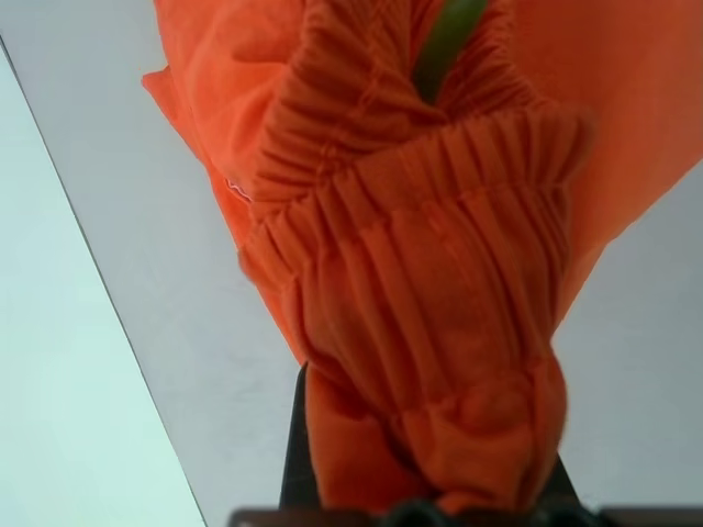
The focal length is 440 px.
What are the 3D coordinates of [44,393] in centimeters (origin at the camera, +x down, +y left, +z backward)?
(10.0, 23.1, -31.7)

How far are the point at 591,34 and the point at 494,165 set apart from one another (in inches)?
3.39

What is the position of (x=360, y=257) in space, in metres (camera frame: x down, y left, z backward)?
(-0.001, -0.001, -0.075)

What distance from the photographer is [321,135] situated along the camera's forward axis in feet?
0.267

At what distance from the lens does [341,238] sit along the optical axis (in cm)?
7.7

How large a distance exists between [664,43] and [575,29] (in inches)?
1.19

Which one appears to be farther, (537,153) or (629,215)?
(629,215)

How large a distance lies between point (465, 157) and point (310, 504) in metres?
0.063

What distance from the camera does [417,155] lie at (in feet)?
0.252

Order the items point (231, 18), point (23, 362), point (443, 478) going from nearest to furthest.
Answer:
point (443, 478)
point (231, 18)
point (23, 362)

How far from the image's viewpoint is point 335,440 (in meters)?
0.070

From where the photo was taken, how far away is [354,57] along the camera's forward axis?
8.2 centimetres

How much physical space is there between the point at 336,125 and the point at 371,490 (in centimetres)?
6.4

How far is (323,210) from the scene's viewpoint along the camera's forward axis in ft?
0.255

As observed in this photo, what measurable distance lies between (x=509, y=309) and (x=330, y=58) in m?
0.057

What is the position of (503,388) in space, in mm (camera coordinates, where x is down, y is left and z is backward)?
(21, -25, -71)

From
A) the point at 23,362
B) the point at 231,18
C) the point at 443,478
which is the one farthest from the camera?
the point at 23,362

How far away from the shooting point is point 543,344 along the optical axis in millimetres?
76

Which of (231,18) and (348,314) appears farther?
(231,18)

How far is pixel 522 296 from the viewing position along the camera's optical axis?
0.075 m

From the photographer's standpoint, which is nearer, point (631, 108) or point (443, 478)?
point (443, 478)

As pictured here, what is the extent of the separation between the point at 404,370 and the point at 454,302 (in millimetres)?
14

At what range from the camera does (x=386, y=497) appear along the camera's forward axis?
68mm
